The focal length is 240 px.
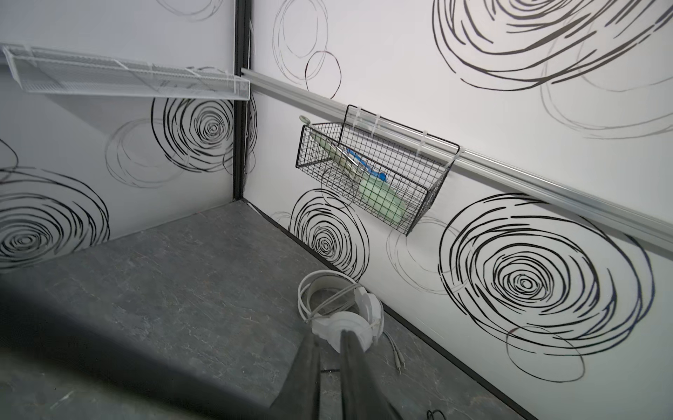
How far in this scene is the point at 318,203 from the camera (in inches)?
29.83

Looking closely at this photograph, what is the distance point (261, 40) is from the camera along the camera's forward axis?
2.324 feet

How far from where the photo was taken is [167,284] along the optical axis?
1.819ft

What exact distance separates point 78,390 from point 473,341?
765 mm

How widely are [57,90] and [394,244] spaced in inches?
29.77

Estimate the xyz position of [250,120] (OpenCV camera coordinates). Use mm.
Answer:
(-281, -296, 847)

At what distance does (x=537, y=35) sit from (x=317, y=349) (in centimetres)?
52.7

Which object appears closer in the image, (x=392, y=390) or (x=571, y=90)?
(x=571, y=90)

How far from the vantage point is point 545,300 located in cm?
45.7

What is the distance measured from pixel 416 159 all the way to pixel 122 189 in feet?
2.537

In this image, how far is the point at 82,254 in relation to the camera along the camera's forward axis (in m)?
0.564

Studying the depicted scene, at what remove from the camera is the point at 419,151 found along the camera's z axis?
48.4 centimetres

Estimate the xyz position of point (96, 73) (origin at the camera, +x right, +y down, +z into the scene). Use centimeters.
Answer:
(-47.3, -25.9, 47.9)

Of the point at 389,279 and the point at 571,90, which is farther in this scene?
the point at 389,279

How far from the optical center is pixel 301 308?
0.571m

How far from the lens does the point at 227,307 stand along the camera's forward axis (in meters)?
0.542

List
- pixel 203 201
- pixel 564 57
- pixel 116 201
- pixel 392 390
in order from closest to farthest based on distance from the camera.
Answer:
pixel 564 57
pixel 392 390
pixel 116 201
pixel 203 201

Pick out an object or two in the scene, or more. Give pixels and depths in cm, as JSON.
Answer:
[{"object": "white headphones", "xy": [346, 319], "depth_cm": 47.5}]
